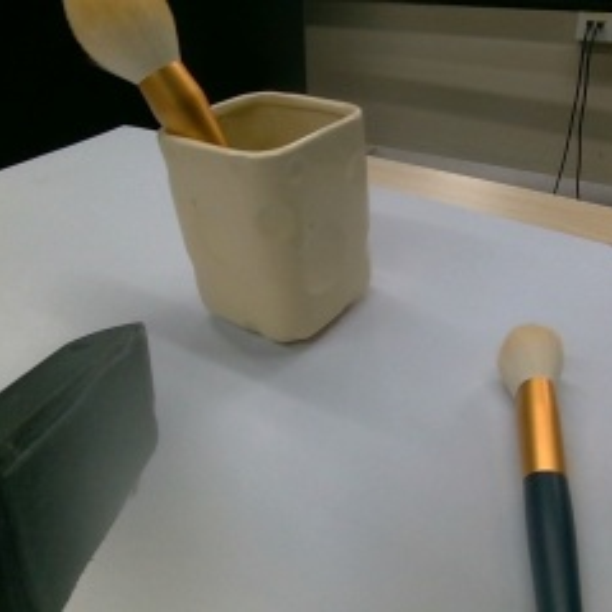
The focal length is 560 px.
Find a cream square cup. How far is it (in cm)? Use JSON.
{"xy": [269, 195], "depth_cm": 24.1}
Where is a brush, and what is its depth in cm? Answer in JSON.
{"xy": [123, 29], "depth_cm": 23.0}
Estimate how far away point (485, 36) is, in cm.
137.0
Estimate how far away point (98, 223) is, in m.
0.431
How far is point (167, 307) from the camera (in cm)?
33.3
